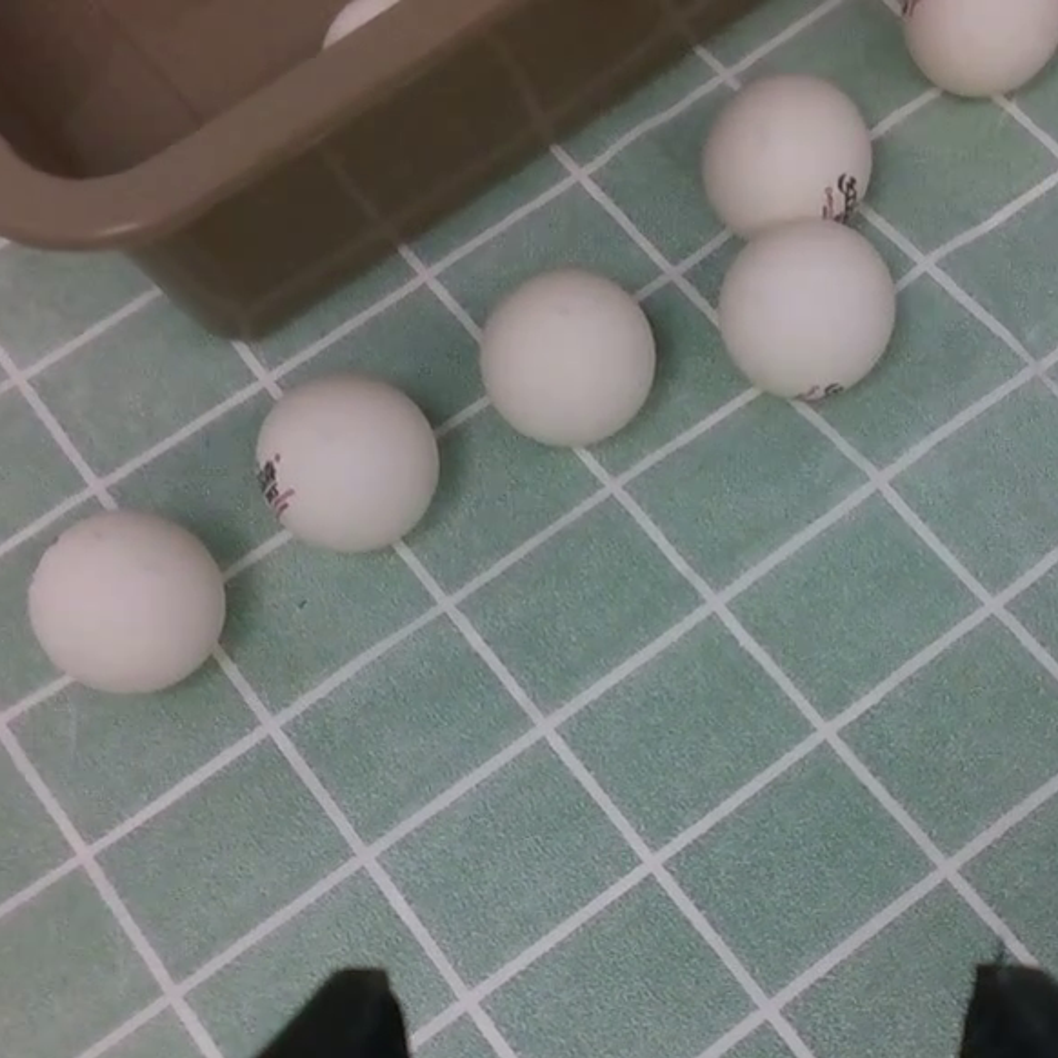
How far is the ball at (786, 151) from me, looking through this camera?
The image puts the ball at (786, 151) at a depth of 37.7 centimetres.
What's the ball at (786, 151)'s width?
The ball at (786, 151) is approximately 4.0 centimetres in width.
